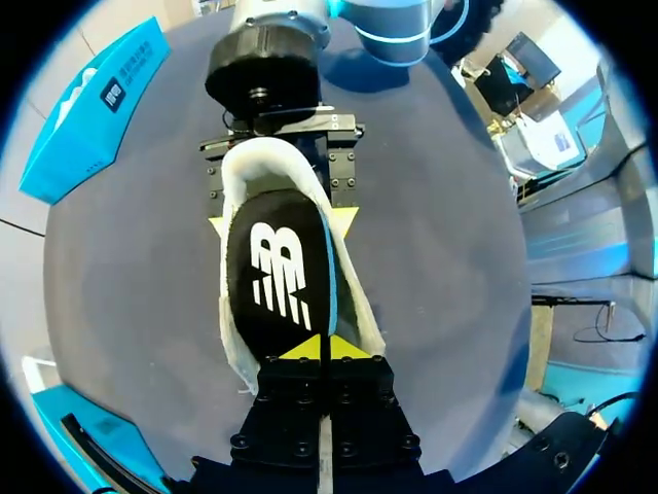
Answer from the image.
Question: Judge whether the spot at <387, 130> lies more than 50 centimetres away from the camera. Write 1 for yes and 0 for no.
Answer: 0

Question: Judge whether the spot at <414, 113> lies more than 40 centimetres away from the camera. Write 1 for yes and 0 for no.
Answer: 0

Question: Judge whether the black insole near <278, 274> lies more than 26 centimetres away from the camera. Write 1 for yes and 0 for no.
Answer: 0

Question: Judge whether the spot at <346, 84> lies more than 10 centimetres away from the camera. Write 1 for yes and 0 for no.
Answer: 1

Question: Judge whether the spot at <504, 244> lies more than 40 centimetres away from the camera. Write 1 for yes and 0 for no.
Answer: 0

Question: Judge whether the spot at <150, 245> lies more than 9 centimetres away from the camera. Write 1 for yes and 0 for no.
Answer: 1

